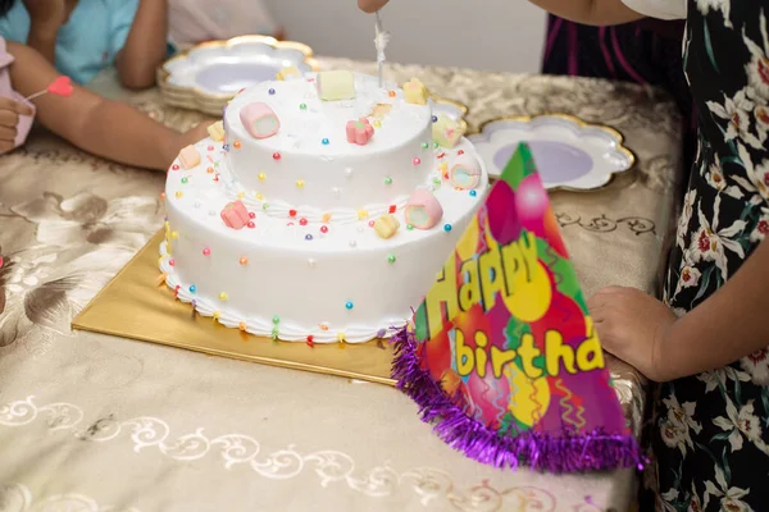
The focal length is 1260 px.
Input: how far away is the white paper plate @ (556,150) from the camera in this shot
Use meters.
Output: 1.187
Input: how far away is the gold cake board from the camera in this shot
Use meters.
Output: 0.909
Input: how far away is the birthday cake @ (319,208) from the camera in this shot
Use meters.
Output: 0.895
